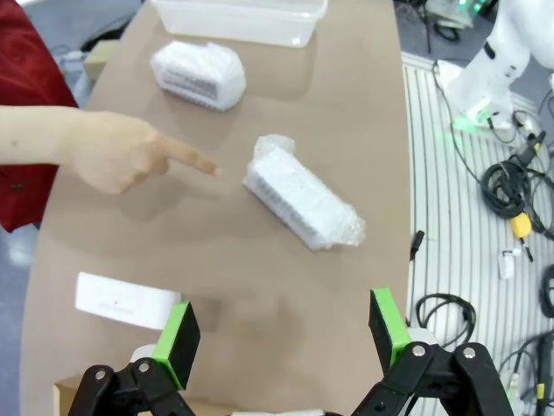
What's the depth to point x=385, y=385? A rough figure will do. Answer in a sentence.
Seen from the camera, point x=385, y=385 lies at a depth of 8 cm.
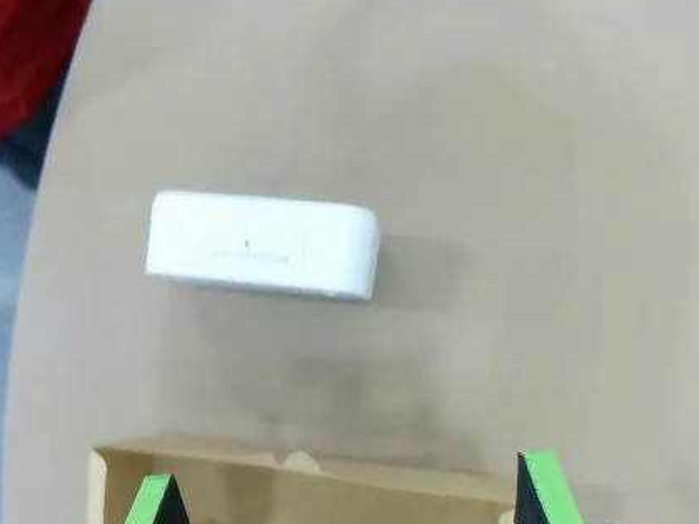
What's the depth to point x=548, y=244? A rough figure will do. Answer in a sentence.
Seen from the camera, point x=548, y=244 lies at a depth of 39 cm.
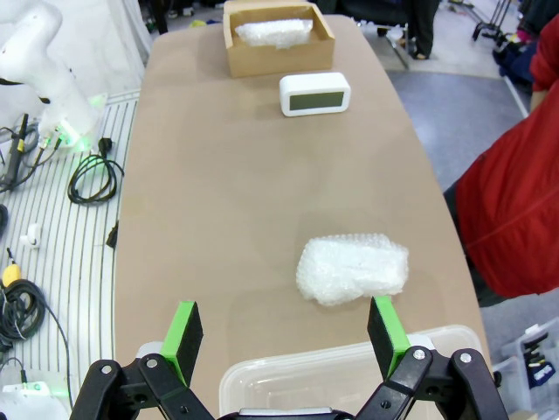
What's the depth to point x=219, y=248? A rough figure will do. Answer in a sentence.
Seen from the camera, point x=219, y=248 lies at a depth of 50 cm.
